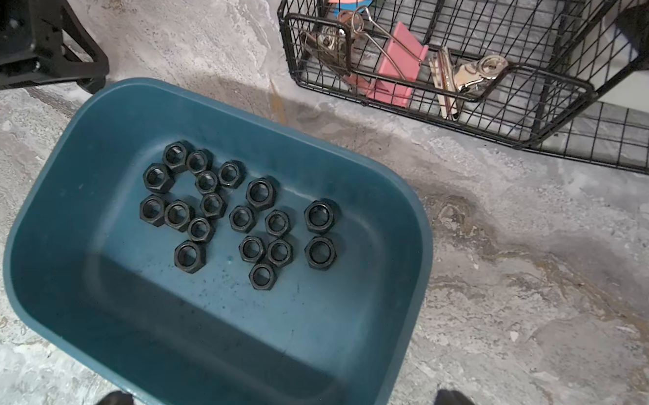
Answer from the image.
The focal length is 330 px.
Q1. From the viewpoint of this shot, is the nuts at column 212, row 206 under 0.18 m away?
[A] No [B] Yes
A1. A

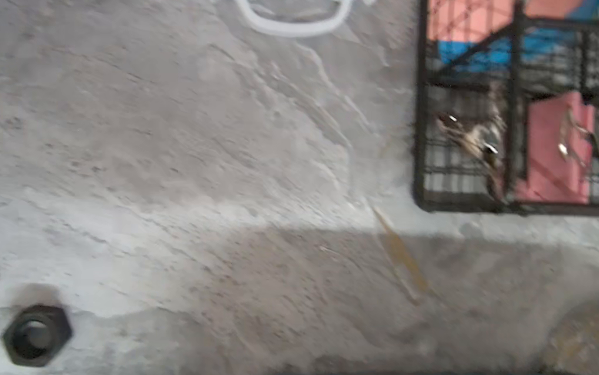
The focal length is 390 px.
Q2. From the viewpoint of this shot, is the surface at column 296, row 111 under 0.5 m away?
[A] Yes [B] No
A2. A

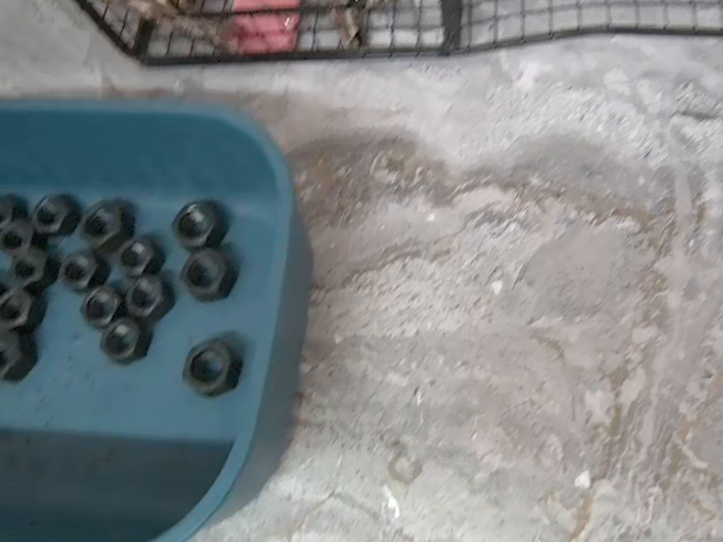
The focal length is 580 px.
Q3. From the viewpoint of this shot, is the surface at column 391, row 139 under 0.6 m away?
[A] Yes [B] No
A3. A

